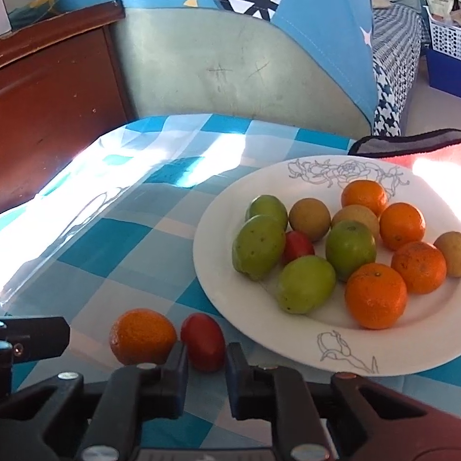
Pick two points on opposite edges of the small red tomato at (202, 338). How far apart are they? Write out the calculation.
Real size: about 2.7 cm
Edges: (192, 313), (215, 371)
Apparent size = sqrt((215 - 192)^2 + (371 - 313)^2) = 62 px
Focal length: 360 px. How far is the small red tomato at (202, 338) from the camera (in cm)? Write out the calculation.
Distance = focal length * real size / apparent size = 360 * 2.7 / 62 = 15.7 cm
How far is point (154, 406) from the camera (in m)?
0.09
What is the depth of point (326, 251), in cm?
18.8
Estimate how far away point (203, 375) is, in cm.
16.5
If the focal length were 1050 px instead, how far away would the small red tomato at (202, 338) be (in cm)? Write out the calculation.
Distance = focal length * real size / apparent size = 1050 * 2.7 / 62 = 45.7 cm
